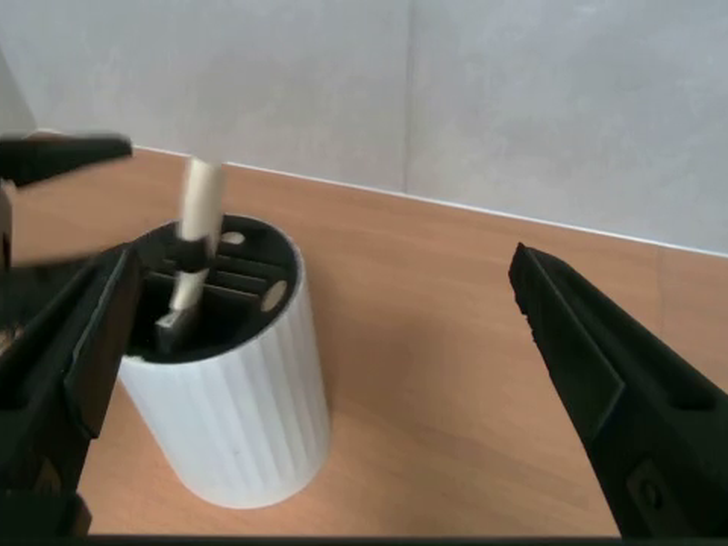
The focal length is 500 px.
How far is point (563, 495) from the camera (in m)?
0.409
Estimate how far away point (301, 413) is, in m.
0.361
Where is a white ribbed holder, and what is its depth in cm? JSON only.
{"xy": [231, 407], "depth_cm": 30.8}
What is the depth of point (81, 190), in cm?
89.8
